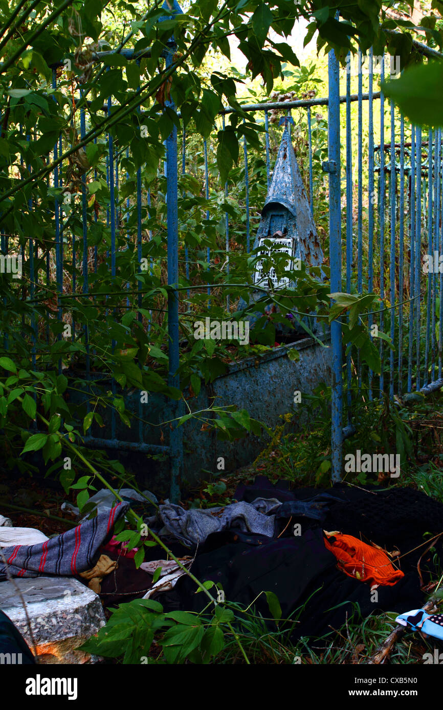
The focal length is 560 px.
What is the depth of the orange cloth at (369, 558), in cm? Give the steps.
Endpoints: (324, 537), (404, 575)
Actual size ≈ 35.8 cm
Size in pixels = √((404 - 324)² + (575 - 537)²) = 89 px
Depth = focal length · actual size / size in pixels = 560 · 35.8 / 89 = 225.3 cm
